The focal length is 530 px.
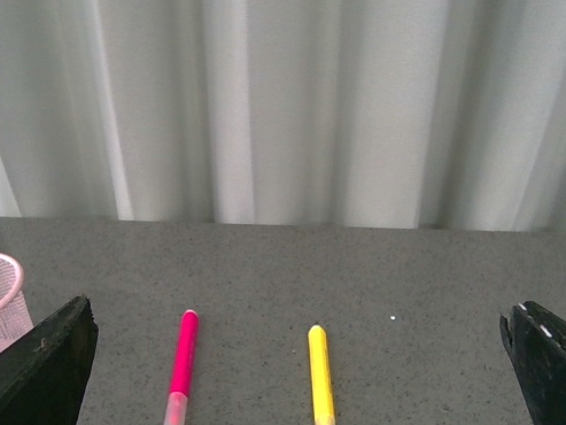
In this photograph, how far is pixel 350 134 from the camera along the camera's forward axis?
2.041 ft

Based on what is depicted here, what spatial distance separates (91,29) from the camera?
52.2 centimetres

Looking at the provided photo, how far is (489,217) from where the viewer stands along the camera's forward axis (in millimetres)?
663

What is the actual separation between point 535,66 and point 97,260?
20.41 inches

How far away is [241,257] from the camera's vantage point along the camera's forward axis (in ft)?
1.961

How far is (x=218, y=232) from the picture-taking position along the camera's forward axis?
649 mm

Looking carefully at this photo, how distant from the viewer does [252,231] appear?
651 millimetres

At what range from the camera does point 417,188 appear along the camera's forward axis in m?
0.637

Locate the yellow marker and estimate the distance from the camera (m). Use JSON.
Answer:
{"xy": [320, 392], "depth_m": 0.415}

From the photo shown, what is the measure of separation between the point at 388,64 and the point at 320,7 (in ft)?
0.309

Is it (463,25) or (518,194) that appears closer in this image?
(463,25)

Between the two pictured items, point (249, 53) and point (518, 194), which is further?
point (518, 194)

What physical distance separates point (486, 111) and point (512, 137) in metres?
0.042

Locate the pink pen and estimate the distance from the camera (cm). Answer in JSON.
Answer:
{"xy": [181, 373], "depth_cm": 42.6}

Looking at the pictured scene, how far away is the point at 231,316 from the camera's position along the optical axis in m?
0.505

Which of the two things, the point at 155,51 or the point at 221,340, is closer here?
the point at 221,340

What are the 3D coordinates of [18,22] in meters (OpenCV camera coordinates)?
(-0.287, -0.207, 0.543)

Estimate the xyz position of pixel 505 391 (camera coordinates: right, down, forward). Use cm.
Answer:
(18.0, 14.4, 43.4)

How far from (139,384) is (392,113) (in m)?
0.382
